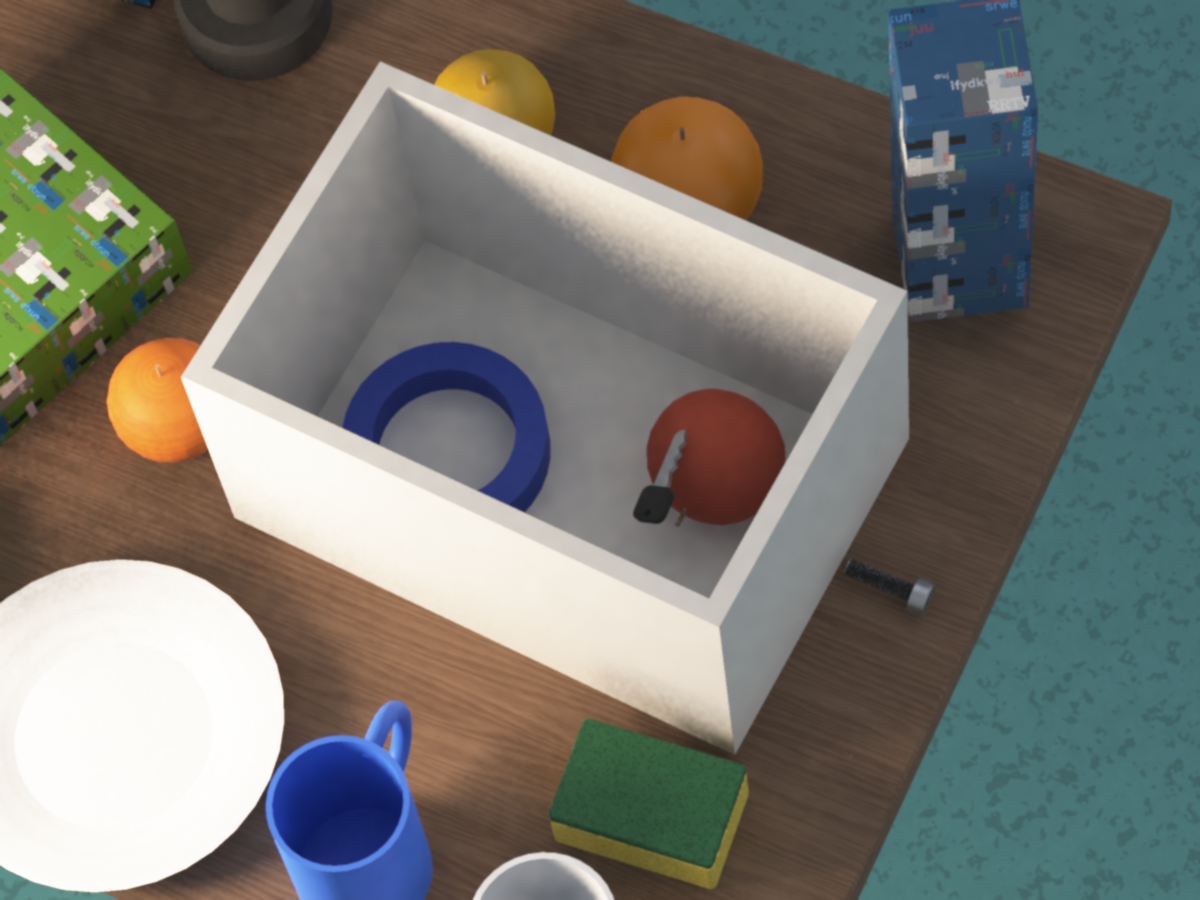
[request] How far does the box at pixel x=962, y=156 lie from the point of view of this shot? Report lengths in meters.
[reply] 2.02 m
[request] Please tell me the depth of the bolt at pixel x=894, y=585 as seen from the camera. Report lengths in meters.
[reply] 2.10 m
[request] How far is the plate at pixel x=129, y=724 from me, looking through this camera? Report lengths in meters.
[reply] 2.10 m
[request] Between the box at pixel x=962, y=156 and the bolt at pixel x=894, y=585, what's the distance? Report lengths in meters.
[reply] 0.23 m
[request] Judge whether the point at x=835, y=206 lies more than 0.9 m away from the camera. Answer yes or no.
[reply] Yes
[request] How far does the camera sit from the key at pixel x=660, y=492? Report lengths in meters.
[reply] 2.06 m
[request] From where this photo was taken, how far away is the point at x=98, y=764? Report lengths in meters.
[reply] 2.10 m
